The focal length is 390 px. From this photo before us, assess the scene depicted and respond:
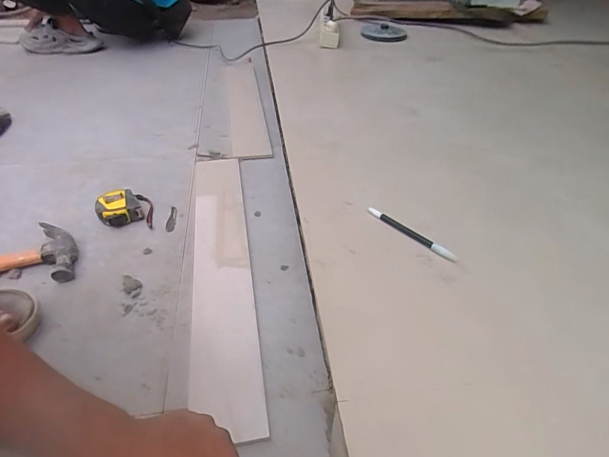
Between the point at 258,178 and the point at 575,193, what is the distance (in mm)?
569

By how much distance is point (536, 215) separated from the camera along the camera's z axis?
586 millimetres

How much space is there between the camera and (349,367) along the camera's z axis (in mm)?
400

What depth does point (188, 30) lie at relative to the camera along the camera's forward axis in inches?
61.96

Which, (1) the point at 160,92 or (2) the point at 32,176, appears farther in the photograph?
(1) the point at 160,92

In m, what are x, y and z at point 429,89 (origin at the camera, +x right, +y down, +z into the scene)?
(0.308, -0.344, 0.958)

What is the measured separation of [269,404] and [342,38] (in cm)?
112.7

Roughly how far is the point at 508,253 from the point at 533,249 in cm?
3.7

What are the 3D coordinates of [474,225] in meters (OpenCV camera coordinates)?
(0.250, -0.005, 0.569)

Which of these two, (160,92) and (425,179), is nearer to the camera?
(425,179)

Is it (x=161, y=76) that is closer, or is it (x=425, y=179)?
(x=425, y=179)

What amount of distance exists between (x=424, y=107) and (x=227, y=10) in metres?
1.649

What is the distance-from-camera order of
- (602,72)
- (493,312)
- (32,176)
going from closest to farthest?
(493,312) → (32,176) → (602,72)

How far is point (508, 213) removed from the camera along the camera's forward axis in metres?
0.589

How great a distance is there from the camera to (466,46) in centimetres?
110.4

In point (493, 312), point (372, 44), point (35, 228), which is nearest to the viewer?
point (493, 312)

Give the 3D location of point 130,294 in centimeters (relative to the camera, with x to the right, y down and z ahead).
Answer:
(-26.3, 9.9, 58.7)

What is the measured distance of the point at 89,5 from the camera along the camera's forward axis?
4.050ft

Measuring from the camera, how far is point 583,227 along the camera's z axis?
0.563 metres

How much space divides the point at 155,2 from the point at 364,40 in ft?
2.267

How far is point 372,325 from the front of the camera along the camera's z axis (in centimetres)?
43.9

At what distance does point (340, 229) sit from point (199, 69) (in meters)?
0.991

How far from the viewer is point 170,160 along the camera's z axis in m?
0.875
